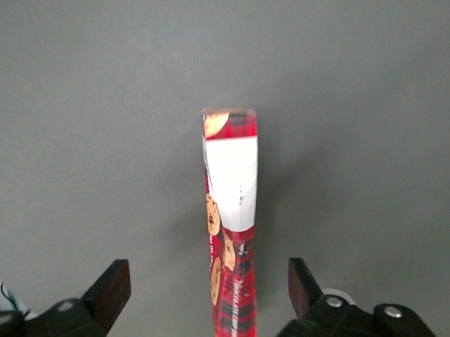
For the gripper to line up with the red cookie box @ (x=231, y=217), what vertical move in the end effector's frame is needed? up 2 mm
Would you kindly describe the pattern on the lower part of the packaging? It has a red and dark plaid pattern.
Is the red cookie box @ (x=231, y=217) leftwards compared to the claw? nope
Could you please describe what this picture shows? A narrow red package with cookie pictures and a white panel sits against a plain grey surface, with two black gripper fingers at the bottom of the view.
How far does the hand have to reach forward to get level with the red cookie box @ (x=231, y=217)? roughly 69 mm
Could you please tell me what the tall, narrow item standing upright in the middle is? A cookie box
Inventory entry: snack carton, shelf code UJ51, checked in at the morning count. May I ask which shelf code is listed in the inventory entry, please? UJ51
